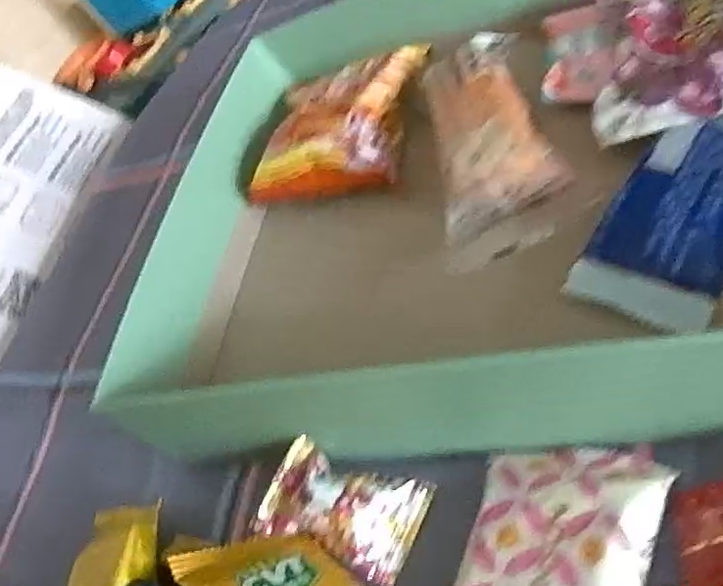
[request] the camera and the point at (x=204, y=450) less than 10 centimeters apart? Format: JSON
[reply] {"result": false}
